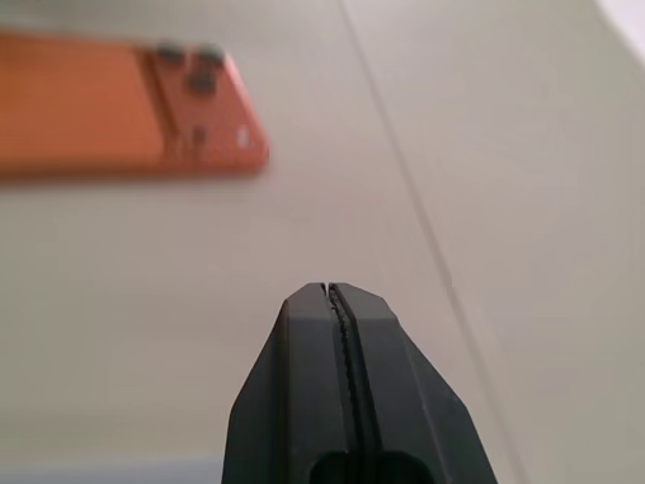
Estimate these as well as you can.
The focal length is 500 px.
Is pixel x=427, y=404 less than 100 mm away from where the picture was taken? yep
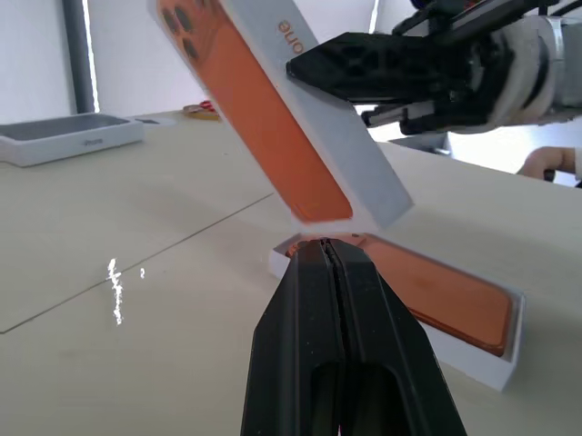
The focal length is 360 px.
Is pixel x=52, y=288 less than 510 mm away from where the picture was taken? yep
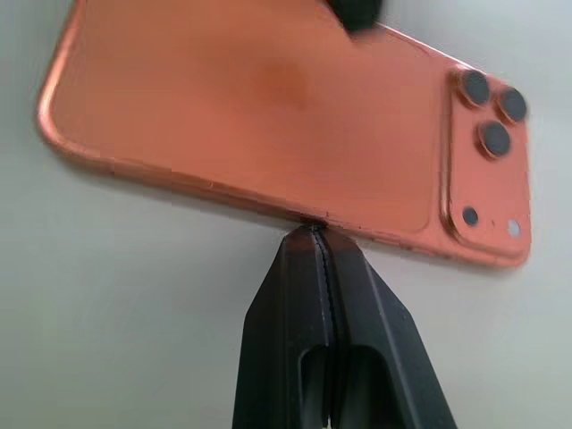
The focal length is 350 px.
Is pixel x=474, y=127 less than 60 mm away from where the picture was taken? nope
